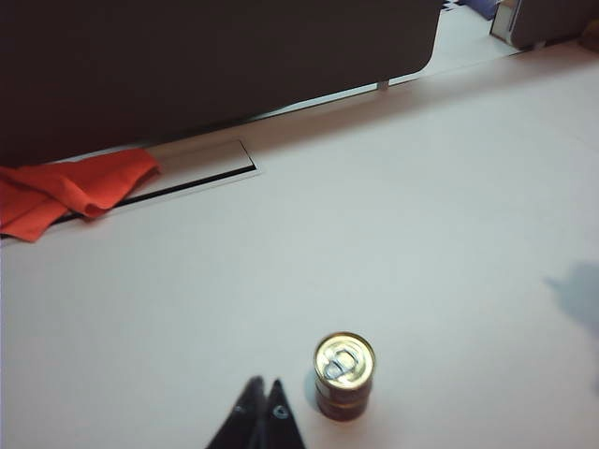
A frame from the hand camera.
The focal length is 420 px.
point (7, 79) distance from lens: 563 millimetres
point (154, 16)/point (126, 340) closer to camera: point (126, 340)
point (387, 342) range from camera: 460 millimetres
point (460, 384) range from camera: 426 millimetres
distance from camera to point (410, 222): 590 millimetres
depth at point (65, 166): 661 millimetres
